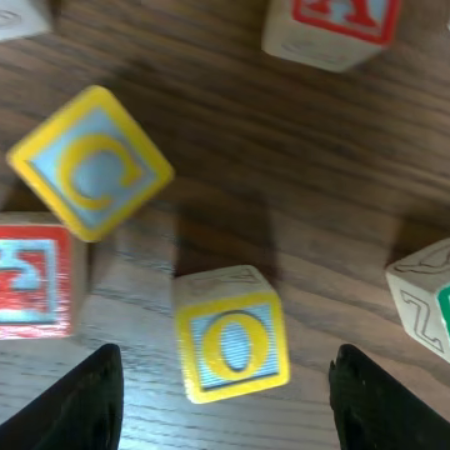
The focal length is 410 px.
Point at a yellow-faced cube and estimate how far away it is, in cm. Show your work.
Pixel: (89, 161)
Edge pixels: (51, 117), (133, 213)
Span in the image = sqrt((133 - 51)^2 + (213 - 117)^2) = 126 px
True span: about 3.1 cm
Distance from the camera = focal length * true span / span in the image = 410 * 3.1 / 126 = 10.1 cm
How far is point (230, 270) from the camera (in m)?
0.136
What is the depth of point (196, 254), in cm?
13.9
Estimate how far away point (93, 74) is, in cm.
12.7
